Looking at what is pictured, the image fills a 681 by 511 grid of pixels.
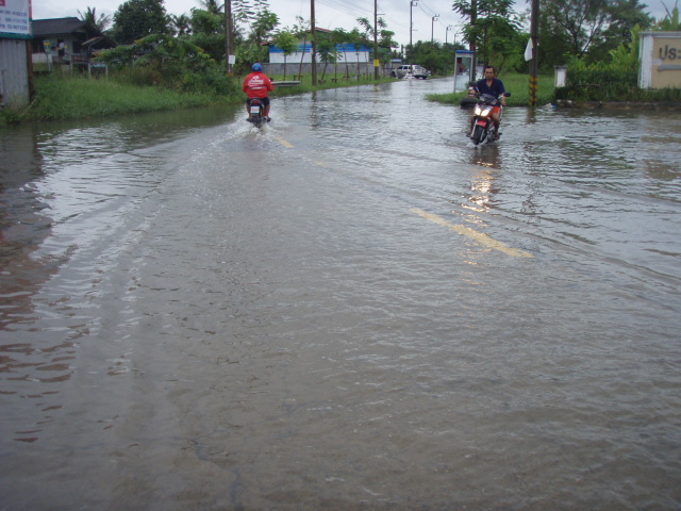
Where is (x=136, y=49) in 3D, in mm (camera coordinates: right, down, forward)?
(-11816, -11940, 42000)

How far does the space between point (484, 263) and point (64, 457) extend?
12.1ft

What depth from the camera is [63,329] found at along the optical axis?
4.35m

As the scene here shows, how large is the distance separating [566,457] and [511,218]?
4839 millimetres

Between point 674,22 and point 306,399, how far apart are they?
1285 inches

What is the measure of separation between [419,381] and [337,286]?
5.40 ft

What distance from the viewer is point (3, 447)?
2988 millimetres

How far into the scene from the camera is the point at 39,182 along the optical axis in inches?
393

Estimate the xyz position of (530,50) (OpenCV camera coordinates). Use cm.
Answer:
(740, -798, 2822)

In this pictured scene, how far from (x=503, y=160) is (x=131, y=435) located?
33.5 ft

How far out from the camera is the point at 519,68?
65.2 metres

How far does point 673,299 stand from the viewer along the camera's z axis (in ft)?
15.6

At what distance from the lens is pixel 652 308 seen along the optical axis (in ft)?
15.0

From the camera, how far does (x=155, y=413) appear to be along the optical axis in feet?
10.7

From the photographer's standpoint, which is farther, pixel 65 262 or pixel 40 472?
pixel 65 262

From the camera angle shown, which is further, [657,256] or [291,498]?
[657,256]

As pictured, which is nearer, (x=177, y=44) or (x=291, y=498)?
(x=291, y=498)

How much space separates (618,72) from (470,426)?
27.5 metres

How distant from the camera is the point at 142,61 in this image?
37.6m

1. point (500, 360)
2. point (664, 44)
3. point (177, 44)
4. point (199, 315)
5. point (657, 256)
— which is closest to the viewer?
point (500, 360)

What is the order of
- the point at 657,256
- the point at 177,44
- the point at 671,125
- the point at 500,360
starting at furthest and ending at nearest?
1. the point at 177,44
2. the point at 671,125
3. the point at 657,256
4. the point at 500,360

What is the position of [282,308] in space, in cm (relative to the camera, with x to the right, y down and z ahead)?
(-37, 34, 468)

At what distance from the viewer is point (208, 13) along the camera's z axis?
5428 cm
